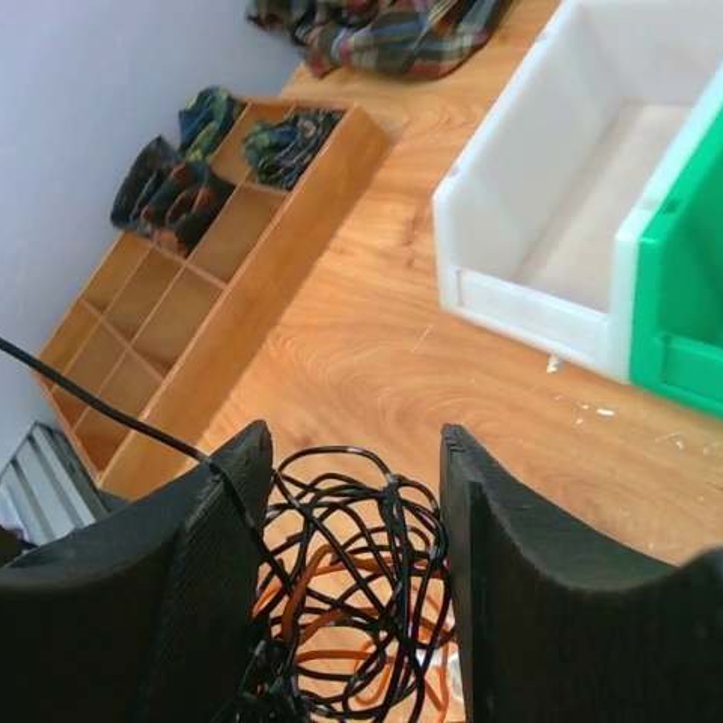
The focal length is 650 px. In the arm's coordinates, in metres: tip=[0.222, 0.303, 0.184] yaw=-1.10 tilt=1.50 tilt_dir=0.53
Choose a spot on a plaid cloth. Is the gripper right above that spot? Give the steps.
Plaid cloth: at (280, 146)
Spot straight below the gripper: (617, 606)
Gap right in the picture ≈ -0.173 m
Gap up in the picture ≈ 0.359 m
Picture right, in the arm's axes = (cos(yaw), sin(yaw)) = (cos(-1.10), sin(-1.10)) = (0.454, -0.891)
Picture up, in the arm's axes = (-sin(yaw), cos(yaw)) = (0.891, 0.454)
Move = gap right × picture right + gap up × picture up = -0.173 × (0.454, -0.891) + 0.359 × (0.891, 0.454) = (0.241, 0.317) m
New position = tip + move = (0.222, 0.303) + (0.241, 0.317) = (0.463, 0.620) m
Distance to move = √(0.241² + 0.317²) = 0.398 m
Lined up (within 0.02 m)? 0.398 ≥ 0.02, so no
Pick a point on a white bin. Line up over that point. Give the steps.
White bin: at (552, 192)
Spot straight below the gripper: (617, 606)
Gap right in the picture ≈ 0.014 m, after correcting for the viewing angle (in raw pixels, the point is left of the landing spot)
Gap up in the picture ≈ 0.226 m
Picture right, in the arm's axes = (cos(yaw), sin(yaw)) = (cos(-1.10), sin(-1.10)) = (0.454, -0.891)
Picture up, in the arm's axes = (-sin(yaw), cos(yaw)) = (0.891, 0.454)
Move = gap right × picture right + gap up × picture up = 0.014 × (0.454, -0.891) + 0.226 × (0.891, 0.454) = (0.208, 0.090) m
New position = tip + move = (0.222, 0.303) + (0.208, 0.090) = (0.430, 0.393) m
Distance to move = √(0.208² + 0.090²) = 0.227 m
Already lined up (within 0.02 m)? 0.227 ≥ 0.02, so no
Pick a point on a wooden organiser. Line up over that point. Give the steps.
Wooden organiser: at (170, 317)
Spot straight below the gripper: (617, 606)
Gap right in the picture ≈ -0.315 m
Gap up in the picture ≈ 0.272 m
Picture right, in the arm's axes = (cos(yaw), sin(yaw)) = (cos(-1.10), sin(-1.10)) = (0.454, -0.891)
Picture up, in the arm's axes = (-sin(yaw), cos(yaw)) = (0.891, 0.454)
Move = gap right × picture right + gap up × picture up = -0.315 × (0.454, -0.891) + 0.272 × (0.891, 0.454) = (0.099, 0.404) m
New position = tip + move = (0.222, 0.303) + (0.099, 0.404) = (0.321, 0.707) m
Distance to move = √(0.099² + 0.404²) = 0.416 m
Already lined up (within 0.02 m)? 0.416 ≥ 0.02, so no
